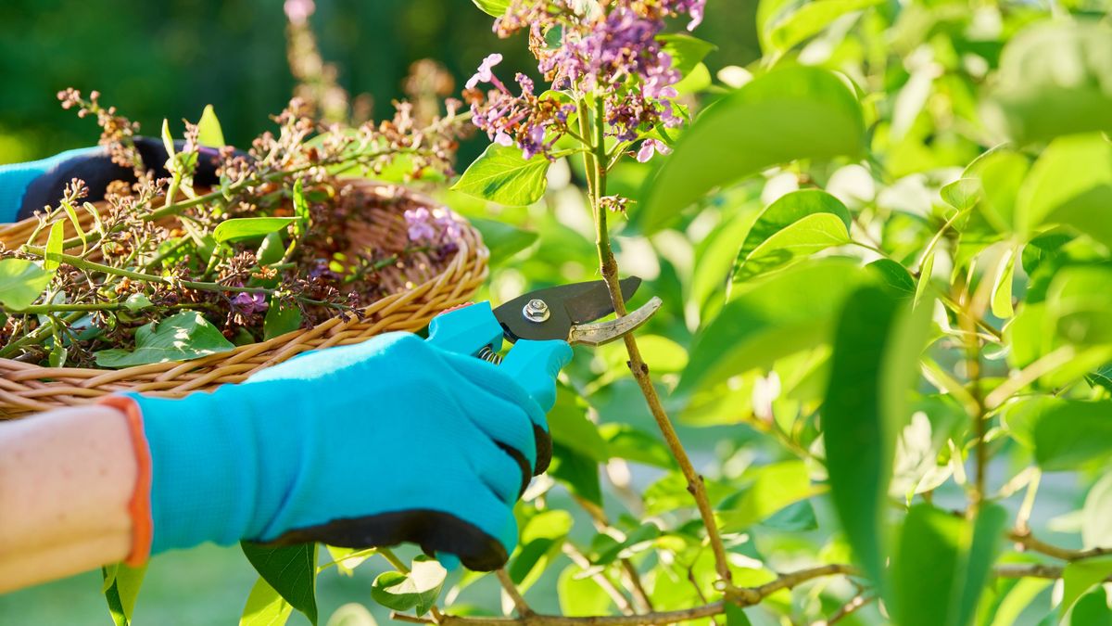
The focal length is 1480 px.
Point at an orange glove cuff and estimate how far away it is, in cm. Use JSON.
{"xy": [141, 480], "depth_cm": 60.3}
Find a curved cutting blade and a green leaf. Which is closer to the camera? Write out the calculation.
Curved cutting blade: pixel (561, 309), depth ~ 77.2 cm
Green leaf: pixel (868, 410), depth ~ 50.1 cm
Depths: 50.1 < 77.2
Answer: green leaf
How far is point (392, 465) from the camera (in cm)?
63.2
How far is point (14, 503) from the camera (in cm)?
59.3
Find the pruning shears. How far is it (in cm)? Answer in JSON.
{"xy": [539, 330], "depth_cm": 76.7}
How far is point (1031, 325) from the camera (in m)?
0.582
